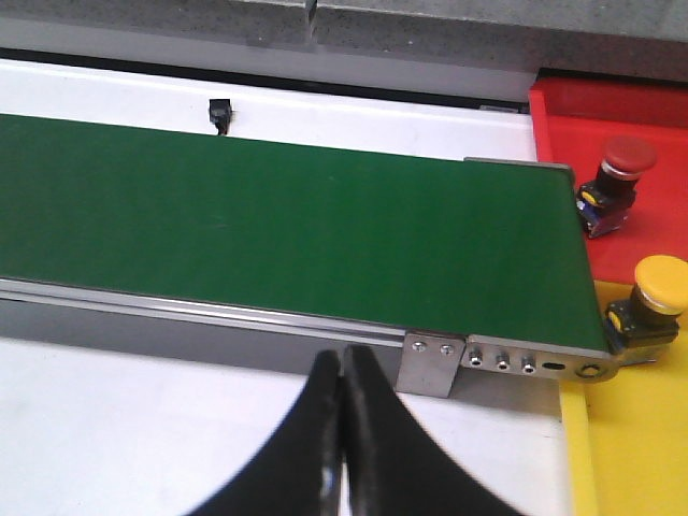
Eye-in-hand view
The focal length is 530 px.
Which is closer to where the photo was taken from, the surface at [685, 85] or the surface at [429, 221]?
The surface at [429, 221].
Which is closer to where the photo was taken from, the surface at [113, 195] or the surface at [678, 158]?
The surface at [113, 195].
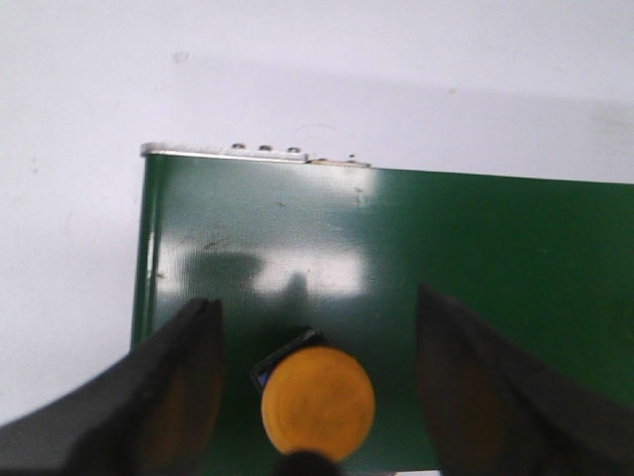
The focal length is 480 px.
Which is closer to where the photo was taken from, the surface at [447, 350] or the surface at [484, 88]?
The surface at [447, 350].
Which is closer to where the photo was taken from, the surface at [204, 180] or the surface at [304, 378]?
The surface at [304, 378].
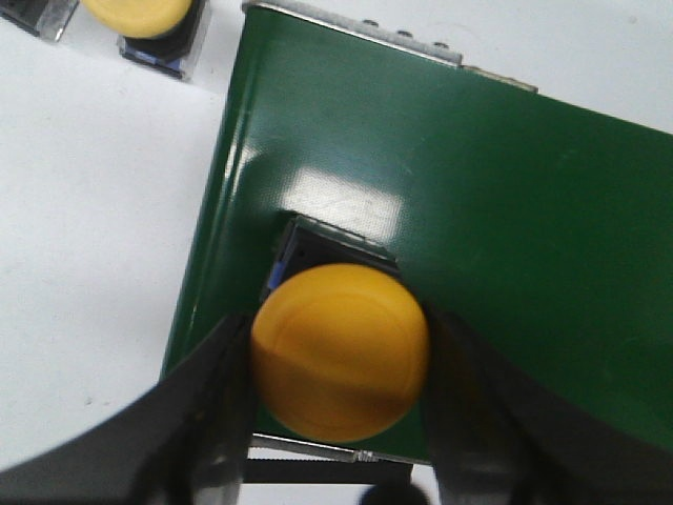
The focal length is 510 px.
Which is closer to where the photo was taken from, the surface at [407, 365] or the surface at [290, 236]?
The surface at [407, 365].
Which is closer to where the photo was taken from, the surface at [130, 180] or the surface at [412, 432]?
The surface at [412, 432].
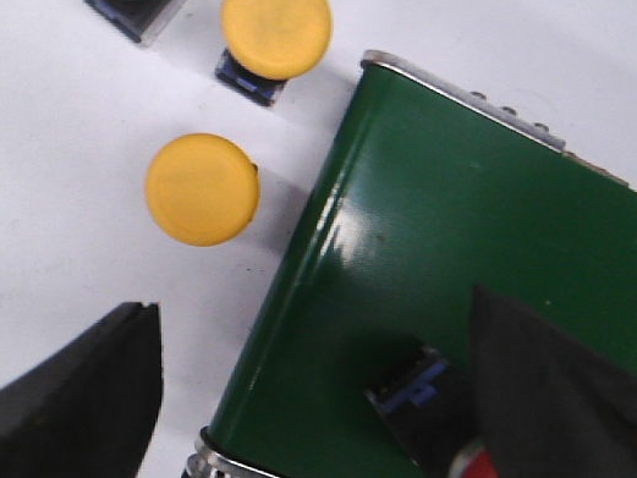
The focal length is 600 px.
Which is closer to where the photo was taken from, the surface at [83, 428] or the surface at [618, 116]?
The surface at [83, 428].
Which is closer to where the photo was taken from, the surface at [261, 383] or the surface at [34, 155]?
The surface at [261, 383].
